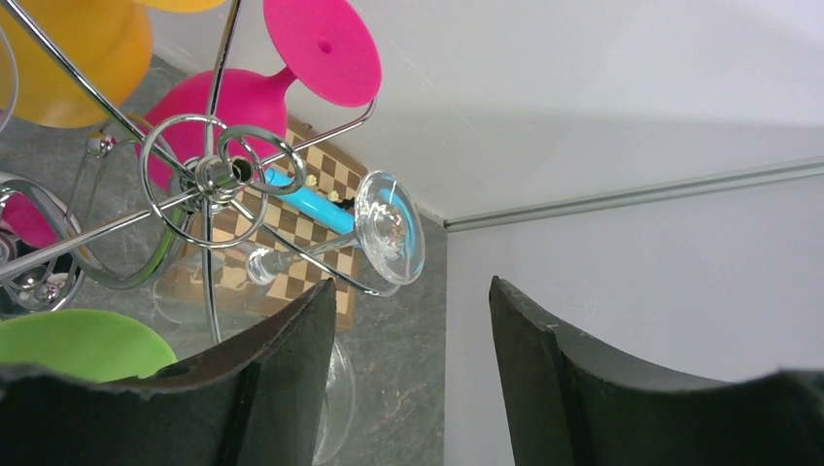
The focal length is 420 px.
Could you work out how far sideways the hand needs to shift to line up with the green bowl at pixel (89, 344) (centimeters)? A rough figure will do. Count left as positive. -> +9
